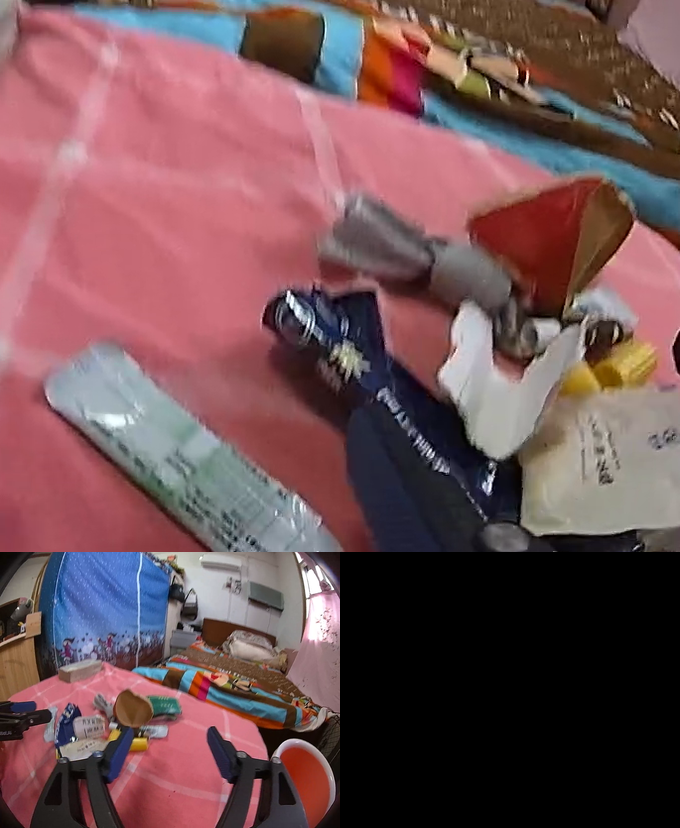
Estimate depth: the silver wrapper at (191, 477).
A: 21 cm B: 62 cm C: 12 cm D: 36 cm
C
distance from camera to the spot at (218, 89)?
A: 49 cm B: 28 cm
B
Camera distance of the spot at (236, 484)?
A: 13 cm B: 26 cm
A
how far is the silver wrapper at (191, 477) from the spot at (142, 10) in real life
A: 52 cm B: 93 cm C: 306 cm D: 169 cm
A
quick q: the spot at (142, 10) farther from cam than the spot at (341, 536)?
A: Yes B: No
A
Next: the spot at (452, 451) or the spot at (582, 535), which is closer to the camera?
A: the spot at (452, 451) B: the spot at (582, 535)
B
